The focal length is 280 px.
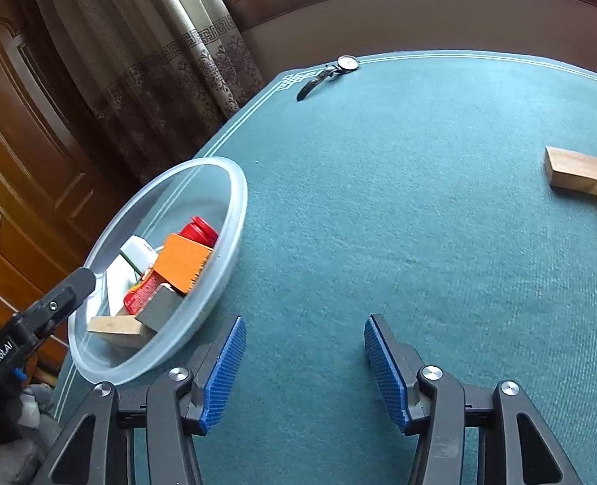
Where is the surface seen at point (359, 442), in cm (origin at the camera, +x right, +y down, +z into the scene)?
(2.6, 8.7, 9.4)

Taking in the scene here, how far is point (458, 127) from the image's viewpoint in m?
0.186

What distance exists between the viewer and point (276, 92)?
0.405 m

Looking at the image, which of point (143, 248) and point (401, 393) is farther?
point (143, 248)

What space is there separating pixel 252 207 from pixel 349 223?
3.50 inches

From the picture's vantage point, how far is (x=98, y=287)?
241 millimetres

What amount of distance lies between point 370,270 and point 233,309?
88 millimetres

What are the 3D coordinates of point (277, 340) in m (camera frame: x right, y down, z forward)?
(-0.011, 0.053, 0.142)

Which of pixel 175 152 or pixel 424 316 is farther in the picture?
pixel 175 152

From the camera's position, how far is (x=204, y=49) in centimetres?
56.8

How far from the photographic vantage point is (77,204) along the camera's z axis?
0.807 metres

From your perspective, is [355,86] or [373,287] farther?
[355,86]

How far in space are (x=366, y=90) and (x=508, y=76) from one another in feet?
0.602

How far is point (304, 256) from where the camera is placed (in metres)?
0.170

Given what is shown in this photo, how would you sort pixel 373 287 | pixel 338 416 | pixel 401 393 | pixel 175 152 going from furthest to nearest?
pixel 175 152 → pixel 373 287 → pixel 338 416 → pixel 401 393

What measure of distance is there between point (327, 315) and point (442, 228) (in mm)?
81

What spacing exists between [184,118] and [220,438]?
88.9cm

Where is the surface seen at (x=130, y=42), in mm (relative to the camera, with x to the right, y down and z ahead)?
(-514, -605, 549)

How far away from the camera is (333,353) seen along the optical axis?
12.6 centimetres

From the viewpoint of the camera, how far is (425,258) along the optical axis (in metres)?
0.135

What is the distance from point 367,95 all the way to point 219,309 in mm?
270

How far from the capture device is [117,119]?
0.719 metres

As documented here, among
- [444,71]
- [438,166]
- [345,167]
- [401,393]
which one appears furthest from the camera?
[444,71]
